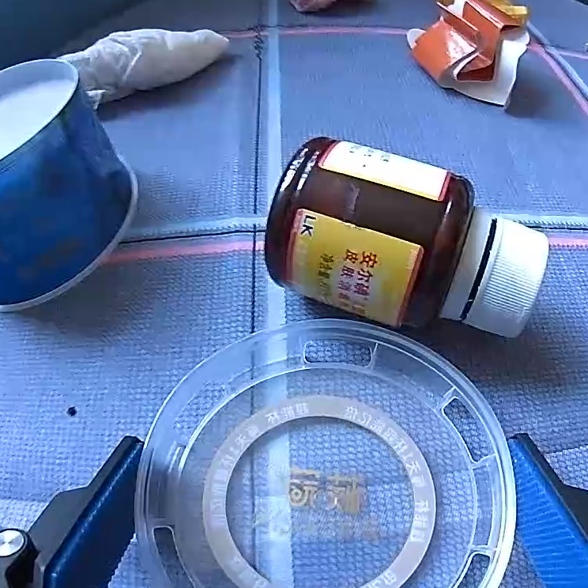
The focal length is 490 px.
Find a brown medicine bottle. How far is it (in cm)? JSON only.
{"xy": [386, 238], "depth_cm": 10.9}
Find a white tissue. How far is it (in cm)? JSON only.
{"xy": [122, 63], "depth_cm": 18.7}
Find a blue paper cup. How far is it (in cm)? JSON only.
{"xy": [20, 188], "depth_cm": 11.7}
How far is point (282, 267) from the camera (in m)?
0.122
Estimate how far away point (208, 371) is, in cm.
12.9
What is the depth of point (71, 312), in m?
0.142
